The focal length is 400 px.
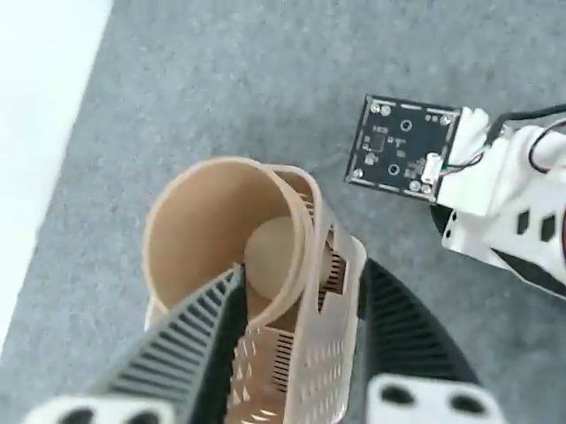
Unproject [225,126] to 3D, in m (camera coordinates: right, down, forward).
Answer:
(-0.039, -0.065, 0.315)

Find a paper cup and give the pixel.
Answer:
[203, 222]

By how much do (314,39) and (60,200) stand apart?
24.7cm

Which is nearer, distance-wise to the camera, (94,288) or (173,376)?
(173,376)

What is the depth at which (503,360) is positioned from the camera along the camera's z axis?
257 millimetres

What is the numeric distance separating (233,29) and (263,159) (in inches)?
4.25

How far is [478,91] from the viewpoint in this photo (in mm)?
273

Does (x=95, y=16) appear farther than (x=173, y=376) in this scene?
Yes

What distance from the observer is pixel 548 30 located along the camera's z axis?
0.869 ft

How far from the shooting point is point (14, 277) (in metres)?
0.346

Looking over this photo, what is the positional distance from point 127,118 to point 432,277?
10.52 inches

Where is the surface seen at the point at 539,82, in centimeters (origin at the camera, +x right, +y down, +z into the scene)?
(17.4, -8.3, 26.4)

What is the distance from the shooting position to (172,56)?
1.087 feet

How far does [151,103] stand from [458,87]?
234mm

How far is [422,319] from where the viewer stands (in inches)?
3.76

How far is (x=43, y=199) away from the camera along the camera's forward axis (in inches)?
13.64

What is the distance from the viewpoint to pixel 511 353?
256mm
